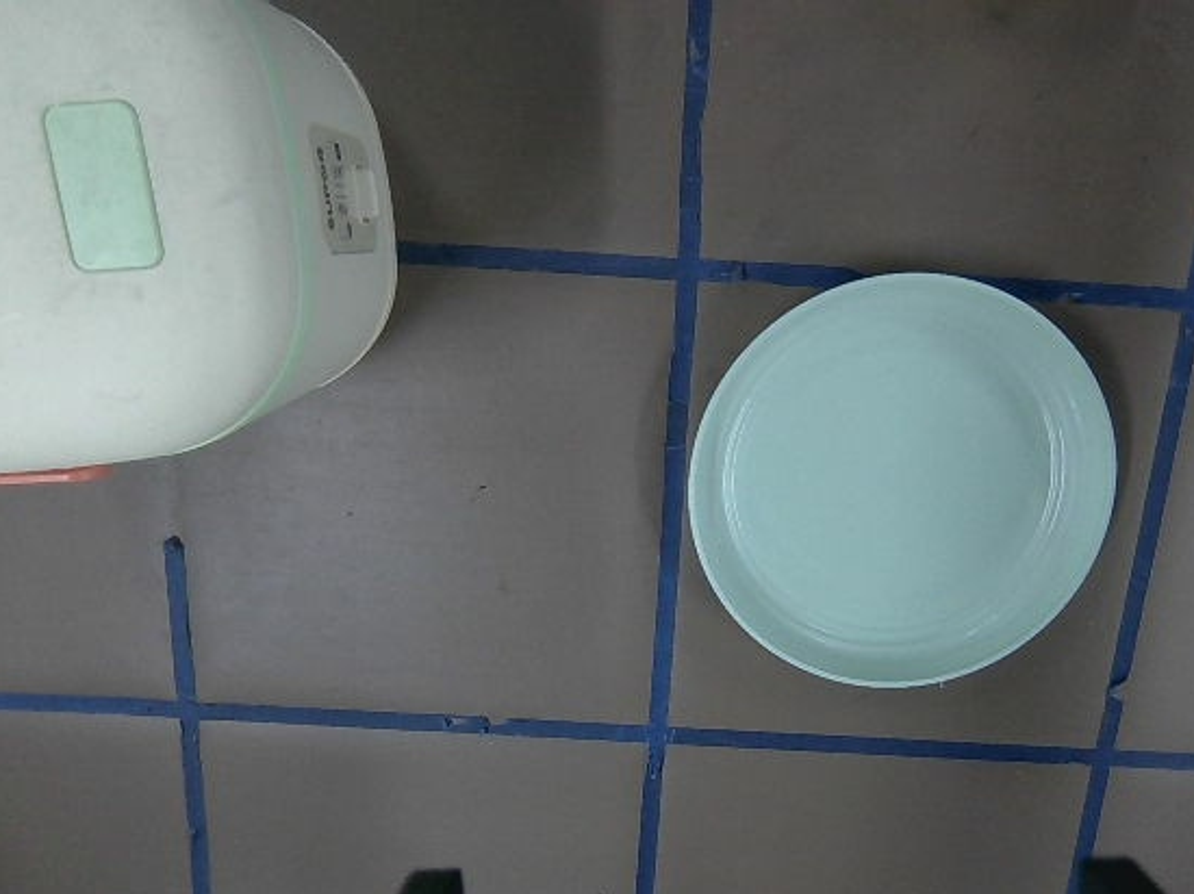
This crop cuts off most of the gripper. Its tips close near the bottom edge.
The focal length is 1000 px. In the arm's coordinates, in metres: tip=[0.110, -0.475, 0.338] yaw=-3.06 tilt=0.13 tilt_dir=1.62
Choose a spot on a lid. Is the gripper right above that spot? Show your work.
Lid: at (144, 248)
Going straight down, the gripper lands at: (720, 491)
Gap right in the image: about -0.167 m
Gap up in the image: about 0.109 m
Image right, in the arm's axes = (cos(yaw), sin(yaw)) = (cos(-3.06), sin(-3.06)) = (-0.997, -0.082)
Image up, in the arm's axes = (-sin(yaw), cos(yaw)) = (0.082, -0.997)
Move = gap right * image right + gap up * image up = -0.167 * (-0.997, -0.082) + 0.109 * (0.082, -0.997) = (0.175, -0.095) m
Target = tip + move = (0.110, -0.475) + (0.175, -0.095) = (0.285, -0.570) m
Length of the move = sqrt(0.175^2 + (-0.095)^2) = 0.199 m
Lined up (within 0.02 m)? 0.199 >= 0.02, so no
